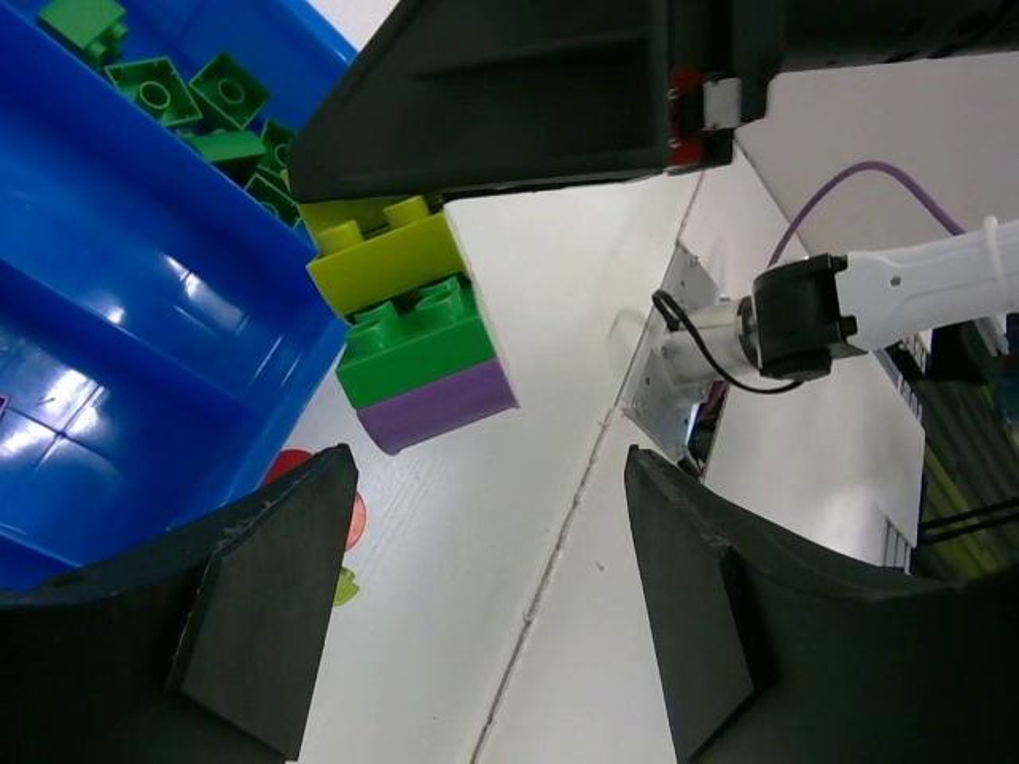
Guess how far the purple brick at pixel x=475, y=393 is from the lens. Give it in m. ~0.132 m
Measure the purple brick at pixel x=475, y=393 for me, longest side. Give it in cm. ~3.1 cm
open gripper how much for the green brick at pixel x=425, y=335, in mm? ~30 mm
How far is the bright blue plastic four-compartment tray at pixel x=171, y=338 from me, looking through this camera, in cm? ~30.6 cm
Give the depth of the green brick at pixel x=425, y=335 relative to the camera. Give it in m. ~0.125 m
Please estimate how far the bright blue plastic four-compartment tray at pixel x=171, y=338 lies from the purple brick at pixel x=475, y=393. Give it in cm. ~23.8 cm
